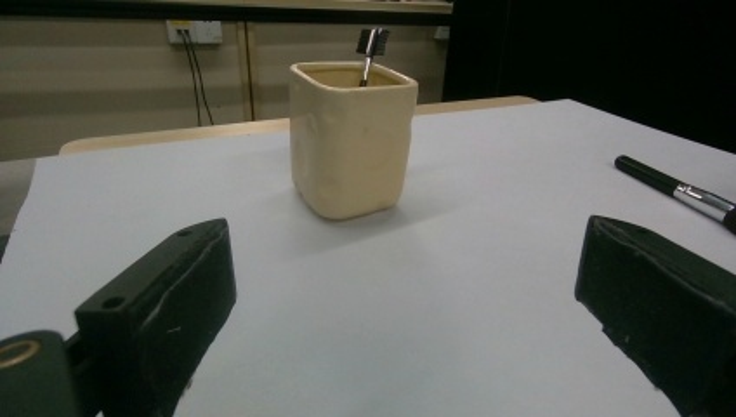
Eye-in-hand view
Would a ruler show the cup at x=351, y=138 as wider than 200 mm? no
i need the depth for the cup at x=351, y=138 Looks like 267 mm.
